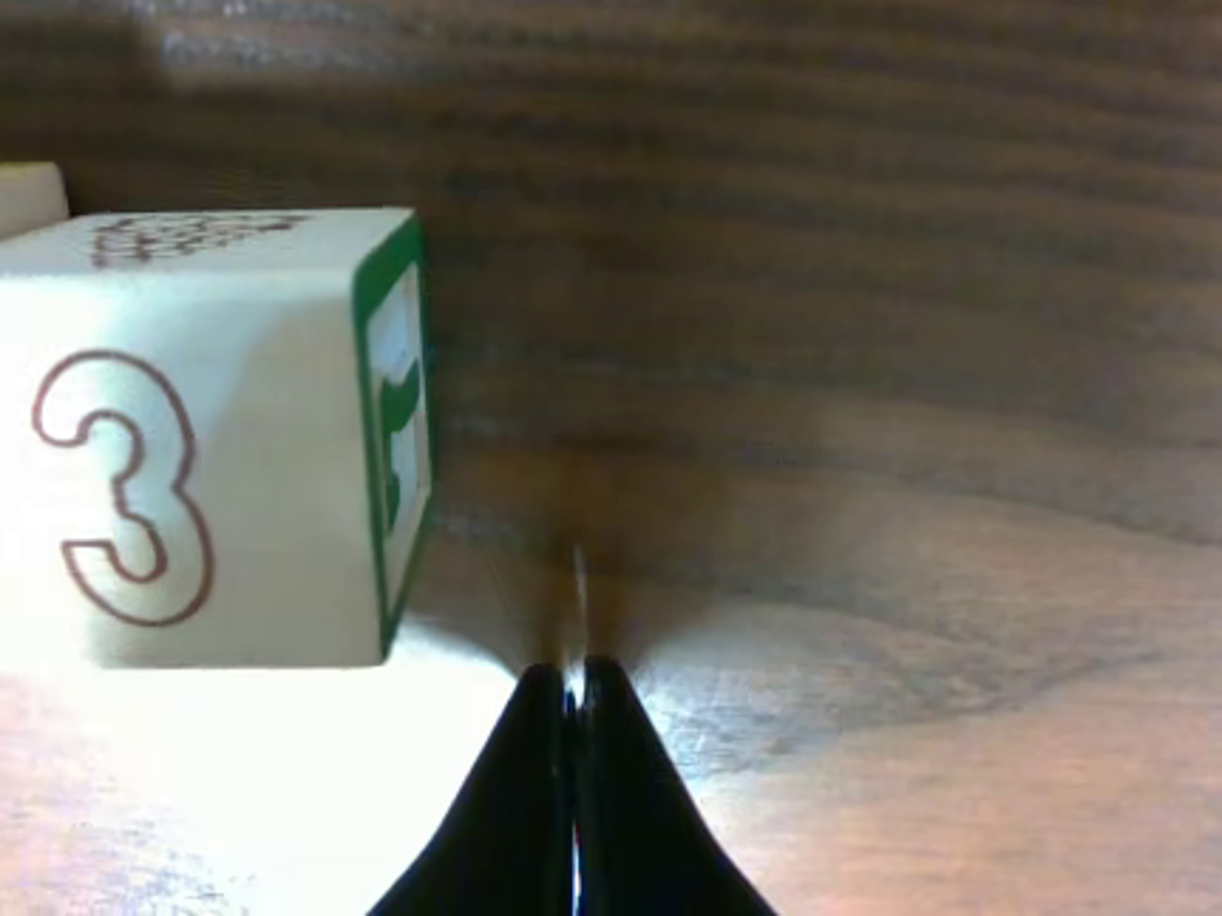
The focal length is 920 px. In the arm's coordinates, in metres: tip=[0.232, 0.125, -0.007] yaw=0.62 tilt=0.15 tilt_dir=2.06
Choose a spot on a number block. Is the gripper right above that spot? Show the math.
Number block: pixel (154, 477)
Going straight down, the gripper lands at: (553, 701)
Gap right in the picture ≈ -0.026 m
Gap up in the picture ≈ 0.037 m
Picture right, in the arm's axes = (cos(yaw), sin(yaw)) = (cos(0.62), sin(0.62)) = (0.814, 0.581)
Picture up, in the arm's axes = (-sin(yaw), cos(yaw)) = (-0.581, 0.814)
Move = gap right * picture right + gap up * picture up = -0.026 * (0.814, 0.581) + 0.037 * (-0.581, 0.814) = (-0.043, 0.015) m
Target = tip + move = (0.232, 0.125) + (-0.043, 0.015) = (0.189, 0.140) m
Distance to move = sqrt((-0.043)^2 + 0.015^2) = 0.046 m
Lined up (within 0.02 m)? 0.046 >= 0.02, so no
